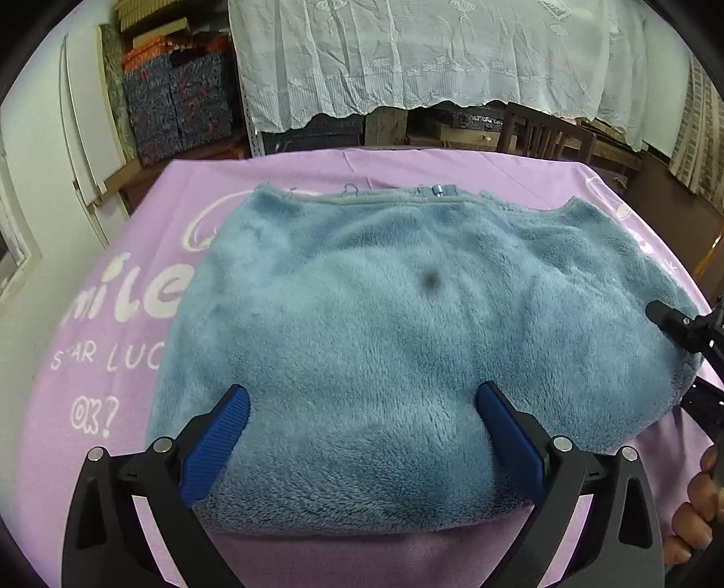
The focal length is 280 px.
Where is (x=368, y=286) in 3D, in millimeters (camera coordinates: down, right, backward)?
(-10, 2, -138)

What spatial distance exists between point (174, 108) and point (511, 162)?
1244 millimetres

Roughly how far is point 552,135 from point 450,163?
61.7cm

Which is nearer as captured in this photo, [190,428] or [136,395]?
[190,428]

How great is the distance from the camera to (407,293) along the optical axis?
13.3 centimetres

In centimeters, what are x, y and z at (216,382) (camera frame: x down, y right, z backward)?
(3.3, -6.4, -10.6)

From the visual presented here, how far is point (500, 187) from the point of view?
13.00 inches

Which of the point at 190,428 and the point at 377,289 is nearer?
the point at 190,428

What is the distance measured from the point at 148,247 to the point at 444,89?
3.250 feet

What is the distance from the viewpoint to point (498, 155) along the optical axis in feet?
1.340

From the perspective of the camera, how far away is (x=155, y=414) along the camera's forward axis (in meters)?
0.098

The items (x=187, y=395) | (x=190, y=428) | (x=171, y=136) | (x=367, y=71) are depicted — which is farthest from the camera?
(x=171, y=136)

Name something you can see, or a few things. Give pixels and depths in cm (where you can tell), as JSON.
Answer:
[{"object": "white lace cover", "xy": [407, 54]}, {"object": "purple cloth-covered table", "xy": [113, 344]}, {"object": "fluffy blue fleece garment", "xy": [407, 326], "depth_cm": 12.0}, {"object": "wooden chair", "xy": [547, 131], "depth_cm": 61.6}]

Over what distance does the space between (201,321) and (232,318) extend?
0.019 metres

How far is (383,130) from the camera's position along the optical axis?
0.919 m

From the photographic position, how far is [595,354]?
0.095 m

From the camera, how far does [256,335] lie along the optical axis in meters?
0.118

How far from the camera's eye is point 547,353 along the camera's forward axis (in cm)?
10.1
